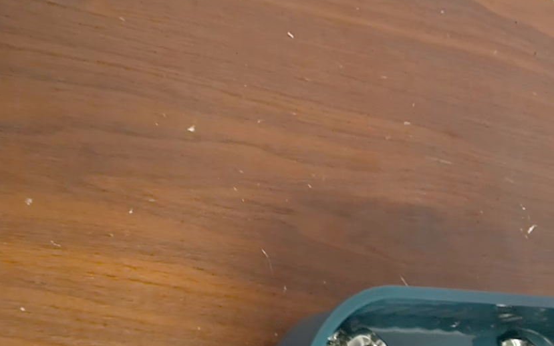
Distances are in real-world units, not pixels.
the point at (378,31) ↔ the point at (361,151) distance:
90 mm
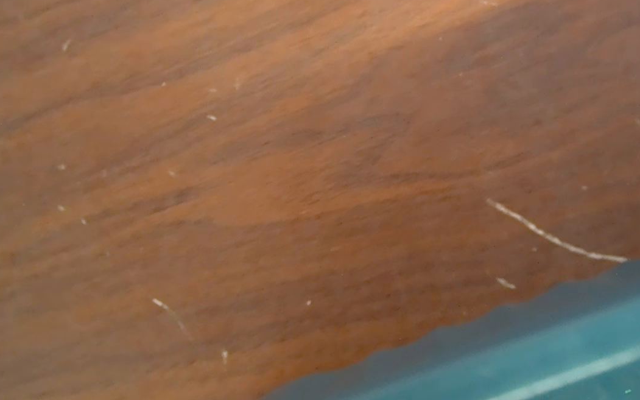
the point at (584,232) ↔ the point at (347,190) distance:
63 mm
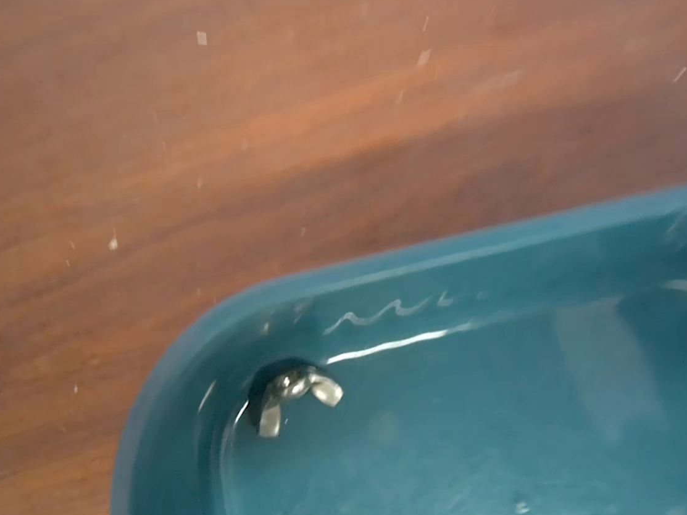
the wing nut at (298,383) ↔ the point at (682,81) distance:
208 mm
